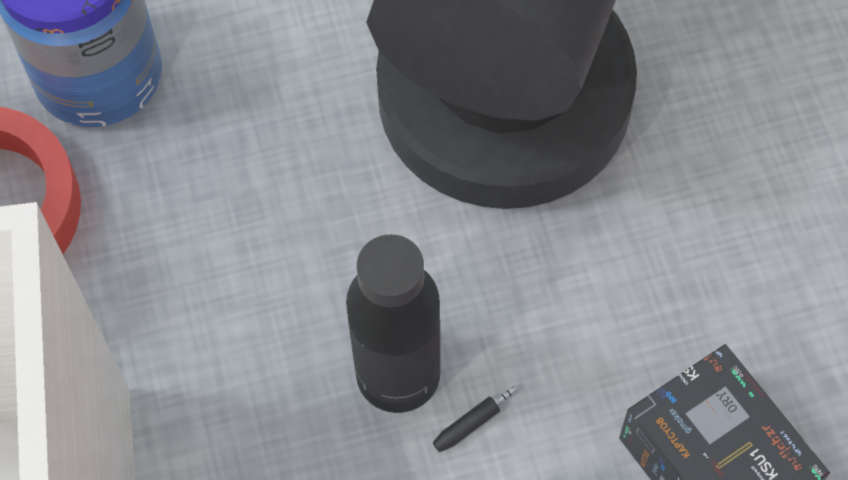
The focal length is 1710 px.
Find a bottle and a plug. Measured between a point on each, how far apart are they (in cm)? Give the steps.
Bottle: pixel (394, 325), depth ≈ 77.6 cm
Plug: pixel (470, 421), depth ≈ 86.1 cm
Offset in the image plane ≈ 6.4 cm
Depth offset = 86.1 - 77.6 = 8.5 cm
Straight-line distance = sqrt(offset in the image plane^2 + depth offset^2) = sqrt(6.4^2 + 8.5^2) = 10.6 cm
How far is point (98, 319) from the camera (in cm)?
89.7
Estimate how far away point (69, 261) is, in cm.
91.1
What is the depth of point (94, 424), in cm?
75.5
